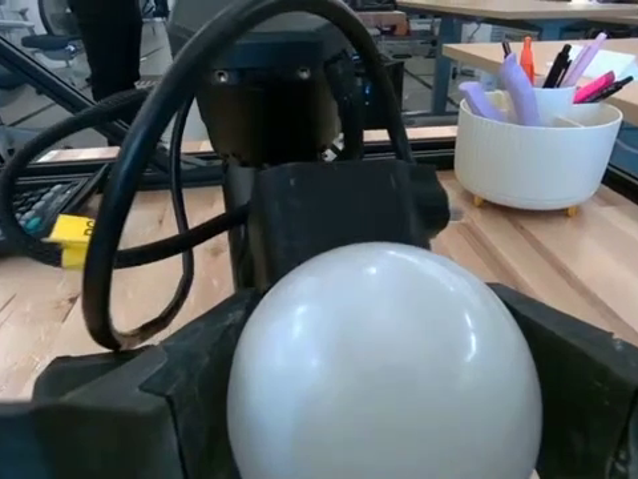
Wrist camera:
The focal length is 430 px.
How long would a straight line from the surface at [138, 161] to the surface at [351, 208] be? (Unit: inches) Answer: 2.2 inches
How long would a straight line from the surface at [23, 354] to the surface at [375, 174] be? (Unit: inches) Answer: 11.2 inches
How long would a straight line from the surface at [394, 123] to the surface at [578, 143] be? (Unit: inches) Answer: 11.7 inches
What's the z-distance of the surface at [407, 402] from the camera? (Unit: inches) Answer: 2.5 inches
